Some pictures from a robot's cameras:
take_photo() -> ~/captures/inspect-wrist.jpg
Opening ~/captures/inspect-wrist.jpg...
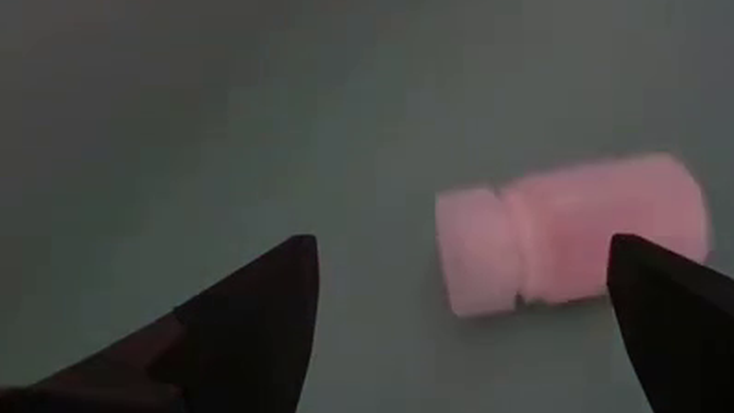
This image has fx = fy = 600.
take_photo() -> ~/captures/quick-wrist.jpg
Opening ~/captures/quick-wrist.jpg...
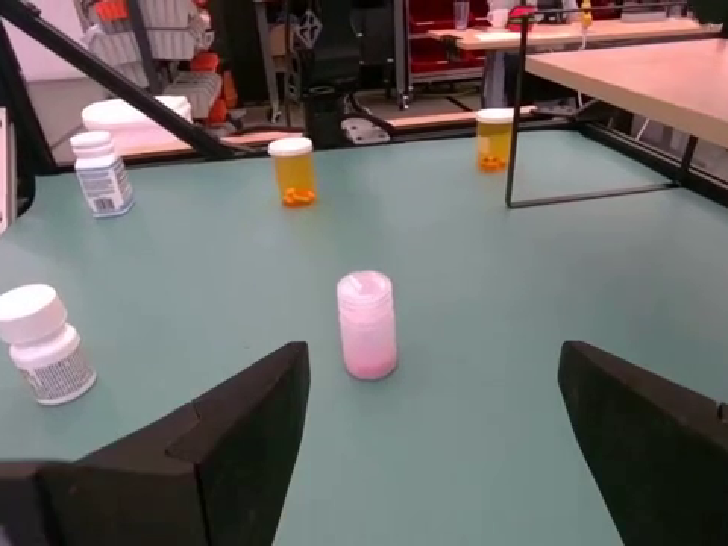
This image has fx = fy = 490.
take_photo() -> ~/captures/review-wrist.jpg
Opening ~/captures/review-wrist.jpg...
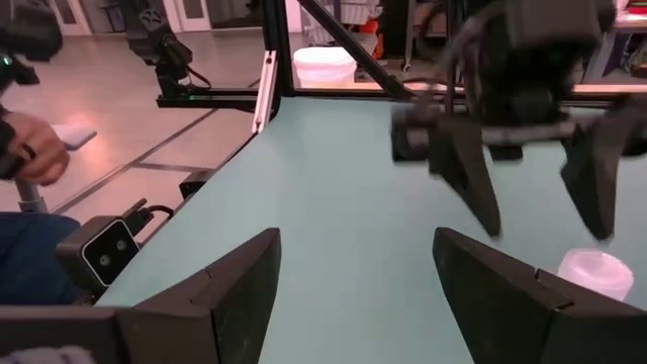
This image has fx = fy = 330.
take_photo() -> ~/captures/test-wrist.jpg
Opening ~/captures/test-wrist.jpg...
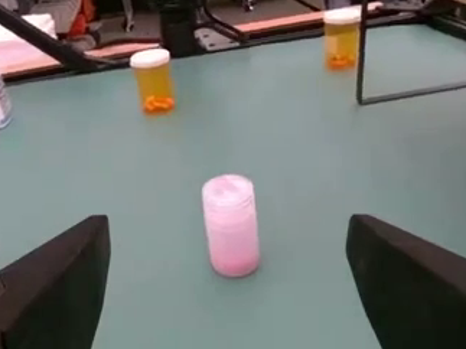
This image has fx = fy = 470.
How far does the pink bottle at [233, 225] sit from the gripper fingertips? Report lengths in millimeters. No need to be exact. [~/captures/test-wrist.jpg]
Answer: 178 mm away.
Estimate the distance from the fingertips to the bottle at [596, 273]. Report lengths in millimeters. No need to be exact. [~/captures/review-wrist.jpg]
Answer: I'd put it at 162 mm.
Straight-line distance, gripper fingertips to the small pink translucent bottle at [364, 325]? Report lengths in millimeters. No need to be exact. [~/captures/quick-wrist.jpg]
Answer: Estimated at 174 mm.
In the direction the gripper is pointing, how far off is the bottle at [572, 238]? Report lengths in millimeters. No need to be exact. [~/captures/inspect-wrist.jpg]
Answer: About 32 mm along the axis.
